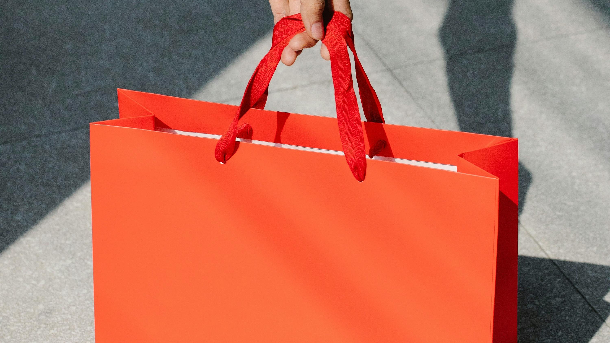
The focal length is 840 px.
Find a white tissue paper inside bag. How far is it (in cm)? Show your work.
Location: (313, 149)
Edge pixels: (157, 127), (457, 169)
Size in the image = sqrt((457 - 157)^2 + (169 - 127)^2) = 303 px
Actual size: about 28.5 cm
Depth = focal length * actual size / size in the image = 840 * 28.5 / 303 = 79.0 cm
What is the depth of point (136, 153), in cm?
79.1
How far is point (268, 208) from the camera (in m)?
0.78
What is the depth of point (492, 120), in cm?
121.8
